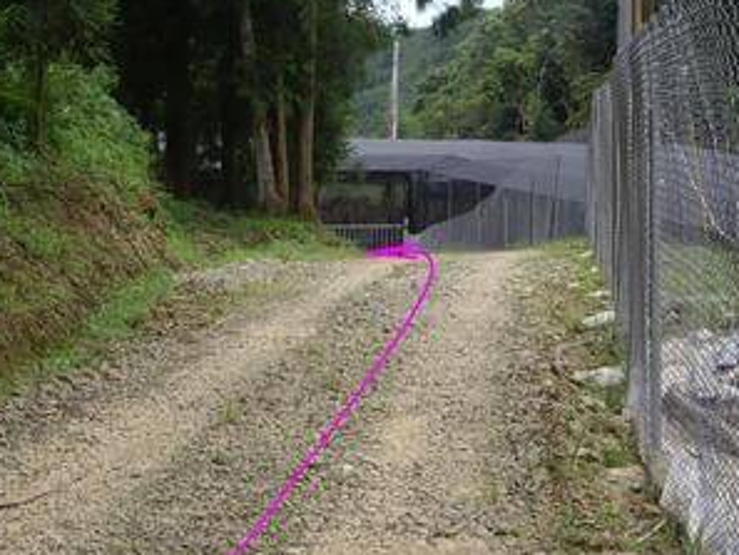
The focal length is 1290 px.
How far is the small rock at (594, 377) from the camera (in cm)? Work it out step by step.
Edge pixels: (572, 380), (623, 374)
Real size ≈ 31.0 cm
Apparent size = √((623 - 572)² + (380 - 374)²) = 51 px
Depth = focal length × real size / apparent size = 1290 × 31.0 / 51 = 784.1 cm
